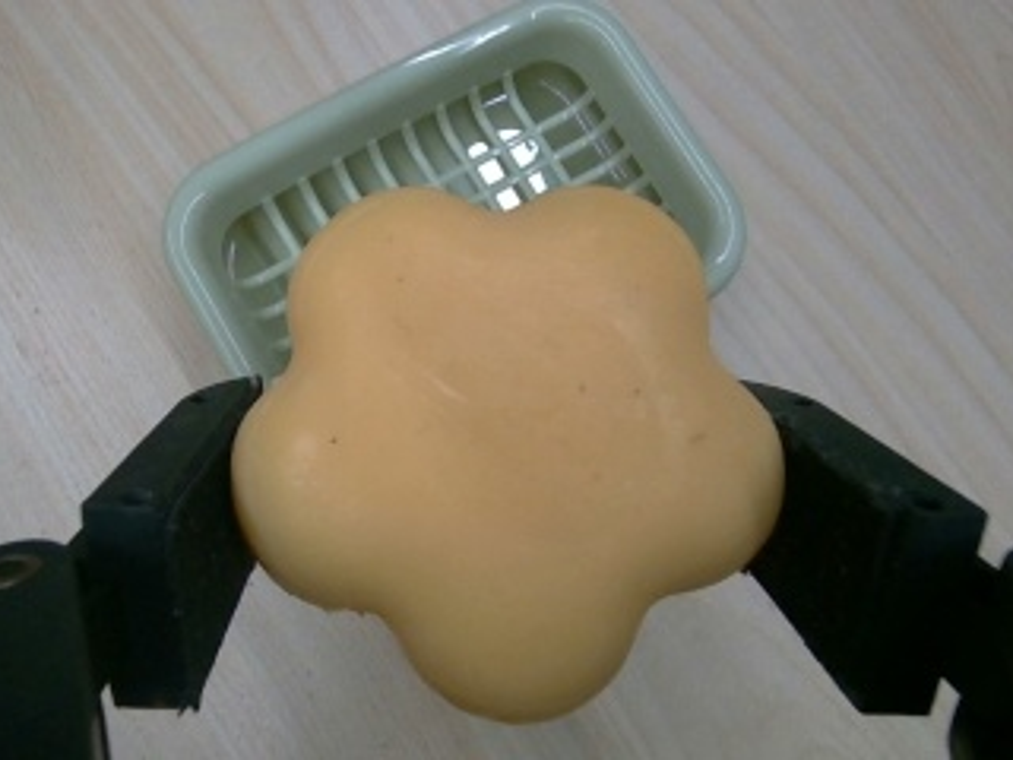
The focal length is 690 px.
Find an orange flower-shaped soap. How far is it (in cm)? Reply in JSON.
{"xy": [511, 470], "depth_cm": 6.9}
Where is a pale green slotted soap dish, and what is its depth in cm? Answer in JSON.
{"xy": [530, 109], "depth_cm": 17.6}
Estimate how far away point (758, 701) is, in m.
0.176
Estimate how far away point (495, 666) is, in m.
0.066
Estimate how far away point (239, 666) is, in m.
0.170
